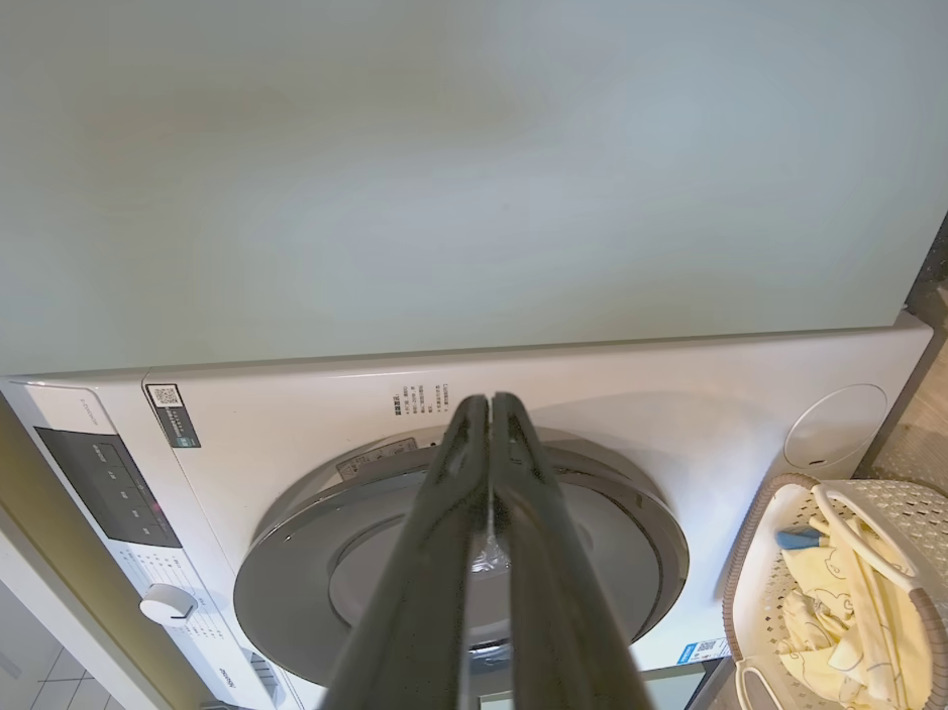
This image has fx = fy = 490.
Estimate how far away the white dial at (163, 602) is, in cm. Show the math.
Physical size ≈ 5.1 cm
Opposite edges: (146, 594), (189, 616)
Size in the image = sqrt((189 - 146)^2 + (616 - 594)^2) = 48 px
Depth = focal length * physical size / size in the image = 490 * 5.1 / 48 = 52.1 cm
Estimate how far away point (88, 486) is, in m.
0.43
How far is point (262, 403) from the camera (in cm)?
38.5
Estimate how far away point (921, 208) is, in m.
0.37
